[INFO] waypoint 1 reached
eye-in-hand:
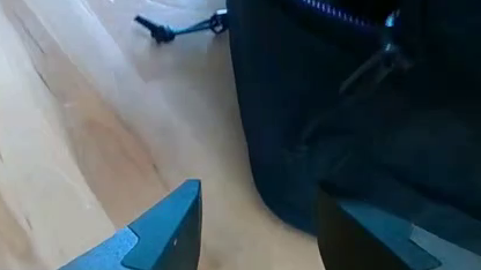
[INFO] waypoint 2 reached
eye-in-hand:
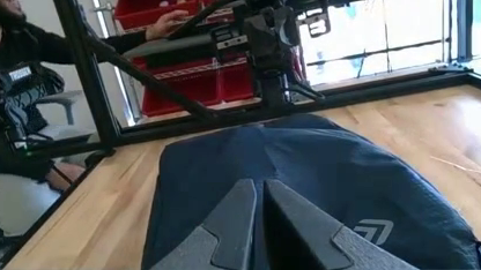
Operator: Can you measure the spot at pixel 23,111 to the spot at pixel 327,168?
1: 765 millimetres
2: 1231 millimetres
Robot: 1
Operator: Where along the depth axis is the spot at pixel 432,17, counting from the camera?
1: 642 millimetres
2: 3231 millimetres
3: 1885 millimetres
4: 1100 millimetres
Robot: 2
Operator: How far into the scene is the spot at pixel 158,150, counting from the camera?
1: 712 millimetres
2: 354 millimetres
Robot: 1
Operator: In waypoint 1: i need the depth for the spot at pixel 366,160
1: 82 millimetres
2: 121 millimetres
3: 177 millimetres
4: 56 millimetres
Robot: 2
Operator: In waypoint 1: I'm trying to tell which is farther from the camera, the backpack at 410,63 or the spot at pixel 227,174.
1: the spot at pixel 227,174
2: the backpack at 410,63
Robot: 1
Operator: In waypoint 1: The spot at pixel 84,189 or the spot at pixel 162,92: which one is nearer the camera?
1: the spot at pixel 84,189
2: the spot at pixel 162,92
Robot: 1
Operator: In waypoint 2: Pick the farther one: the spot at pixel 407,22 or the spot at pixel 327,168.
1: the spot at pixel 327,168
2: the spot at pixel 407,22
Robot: 2
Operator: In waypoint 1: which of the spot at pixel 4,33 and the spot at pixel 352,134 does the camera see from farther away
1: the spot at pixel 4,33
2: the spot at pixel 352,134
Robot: 1
